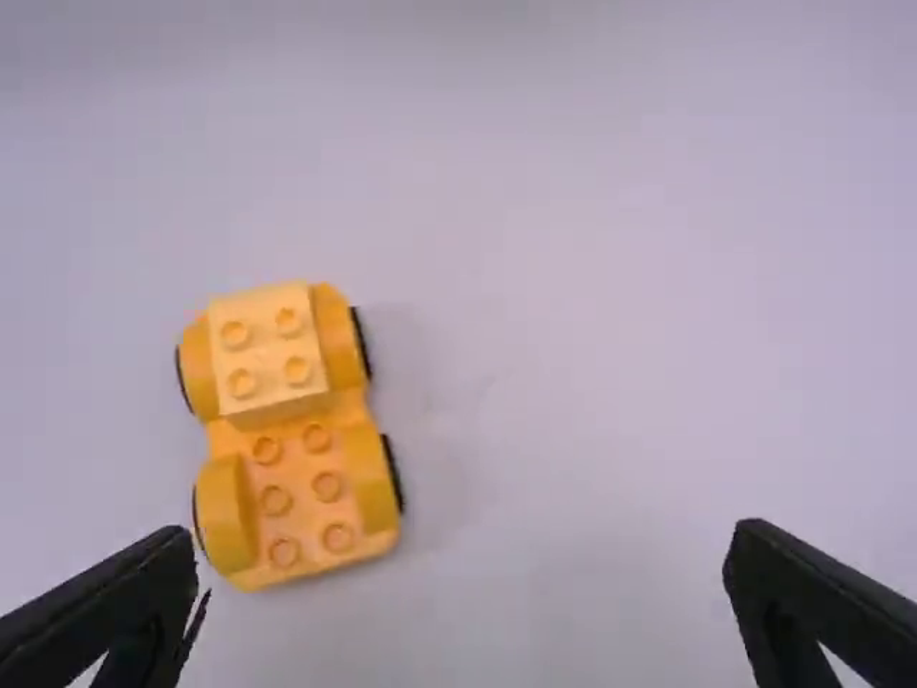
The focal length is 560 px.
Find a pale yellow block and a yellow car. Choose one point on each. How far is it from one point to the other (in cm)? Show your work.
Pale yellow block: at (268, 346), depth ≈ 17.2 cm
Yellow car: at (294, 432), depth ≈ 17.8 cm
Gap across the image ≈ 2.8 cm
Depth gap = 17.8 - 17.2 = 0.6 cm
Distance = sqrt(gap across the image^2 + depth gap^2) = sqrt(2.8^2 + 0.6^2) = 2.9 cm
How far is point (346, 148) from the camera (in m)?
0.25
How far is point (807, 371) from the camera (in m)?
0.23
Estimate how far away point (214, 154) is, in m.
0.24
